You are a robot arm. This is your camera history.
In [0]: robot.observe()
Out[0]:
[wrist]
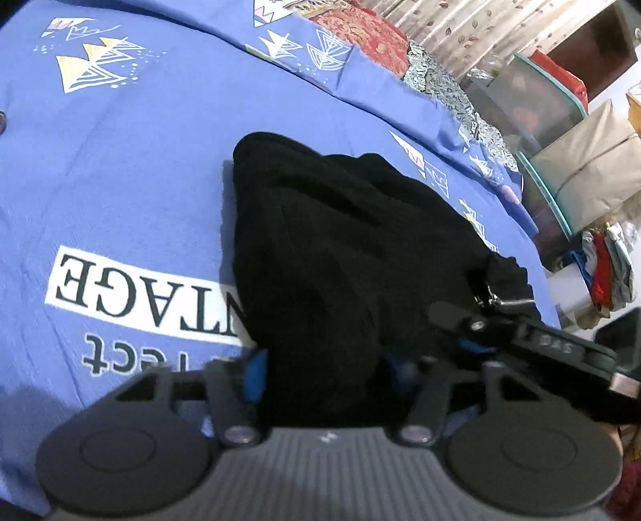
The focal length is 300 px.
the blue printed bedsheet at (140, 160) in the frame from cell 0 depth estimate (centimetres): 16
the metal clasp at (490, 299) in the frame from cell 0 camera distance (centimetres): 29
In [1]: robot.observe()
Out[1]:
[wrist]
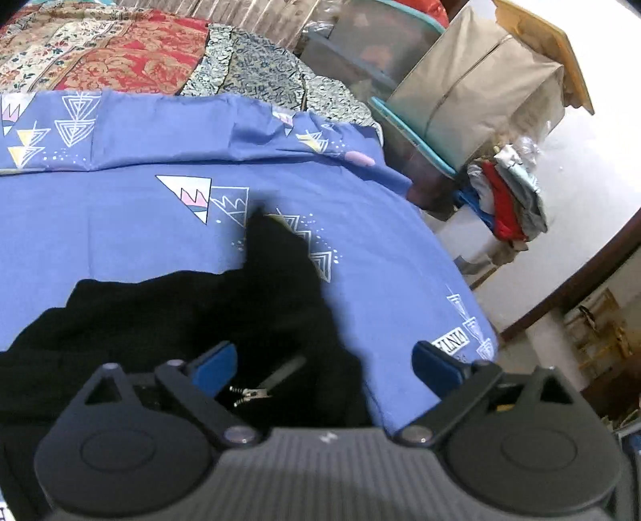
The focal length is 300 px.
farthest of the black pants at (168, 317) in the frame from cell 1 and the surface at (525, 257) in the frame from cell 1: surface at (525, 257) in the frame from cell 1
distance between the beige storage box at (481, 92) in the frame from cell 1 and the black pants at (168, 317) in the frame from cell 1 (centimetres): 79
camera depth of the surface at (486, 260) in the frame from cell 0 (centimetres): 33
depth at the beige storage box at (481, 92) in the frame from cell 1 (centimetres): 57
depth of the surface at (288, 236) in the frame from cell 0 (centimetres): 15
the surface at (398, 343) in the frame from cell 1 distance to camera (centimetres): 39
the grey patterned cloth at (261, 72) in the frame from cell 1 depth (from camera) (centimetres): 61
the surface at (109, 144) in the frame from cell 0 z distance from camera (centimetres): 15
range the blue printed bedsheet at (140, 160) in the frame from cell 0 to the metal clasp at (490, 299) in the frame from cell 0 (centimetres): 35
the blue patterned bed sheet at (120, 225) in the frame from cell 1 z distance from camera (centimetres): 29
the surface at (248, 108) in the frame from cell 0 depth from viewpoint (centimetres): 27
